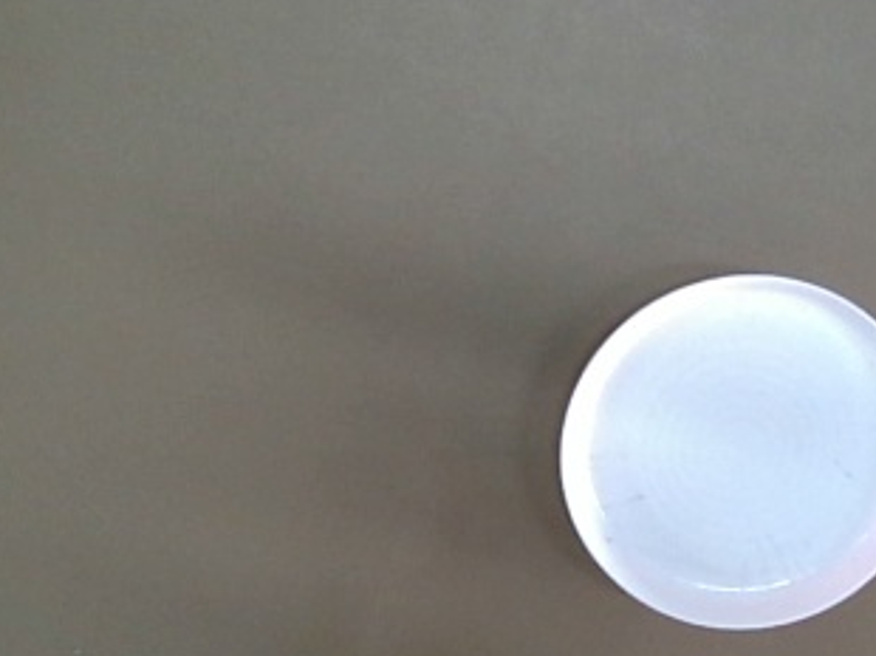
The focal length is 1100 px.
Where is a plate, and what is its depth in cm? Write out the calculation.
Pixel: (744, 453)
Edge pixels: (746, 275), (746, 629)
Apparent size = 629 − 275 = 354 px
Actual size ≈ 18.4 cm
Distance from the camera = focal length × actual size ÷ apparent size = 1100 × 18.4 ÷ 354 = 57.2 cm
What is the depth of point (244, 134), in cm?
53.0
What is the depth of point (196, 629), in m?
0.594
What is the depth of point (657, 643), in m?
0.594
